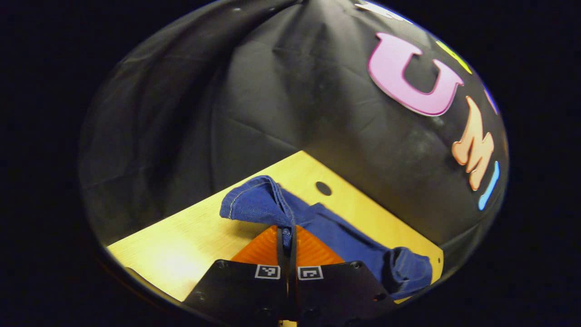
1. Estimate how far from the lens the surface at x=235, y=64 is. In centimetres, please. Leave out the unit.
38.2
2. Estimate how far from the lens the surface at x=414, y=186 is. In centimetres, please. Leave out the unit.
33.6
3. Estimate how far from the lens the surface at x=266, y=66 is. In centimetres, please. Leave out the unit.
38.7
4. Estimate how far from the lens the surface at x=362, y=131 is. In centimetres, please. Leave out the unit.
37.0
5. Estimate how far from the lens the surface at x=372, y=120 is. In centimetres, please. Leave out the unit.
34.5
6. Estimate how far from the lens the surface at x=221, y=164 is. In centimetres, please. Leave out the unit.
56.4
